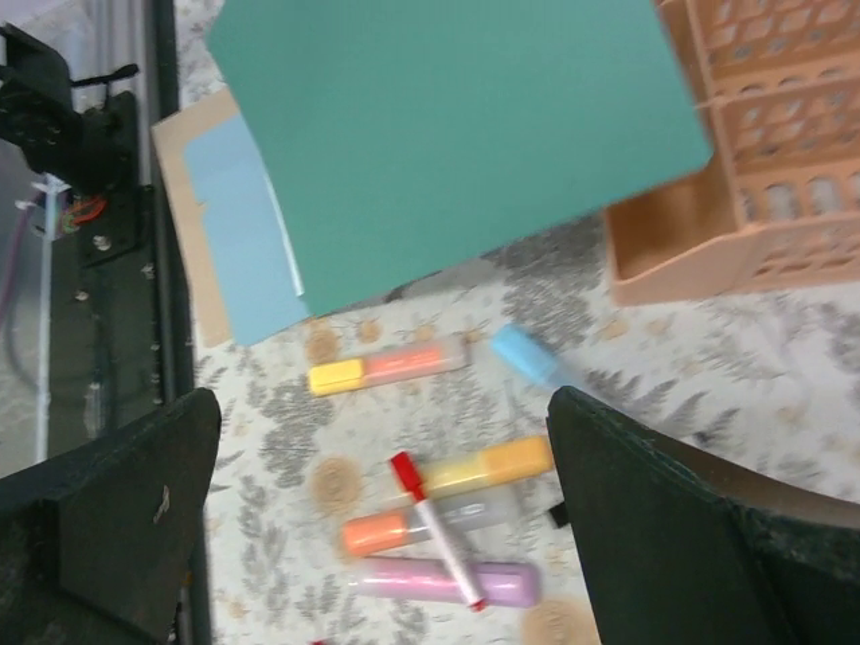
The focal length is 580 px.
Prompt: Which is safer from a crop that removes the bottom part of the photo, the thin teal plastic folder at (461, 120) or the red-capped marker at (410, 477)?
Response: the thin teal plastic folder

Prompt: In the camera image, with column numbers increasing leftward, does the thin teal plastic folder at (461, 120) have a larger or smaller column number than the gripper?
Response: smaller

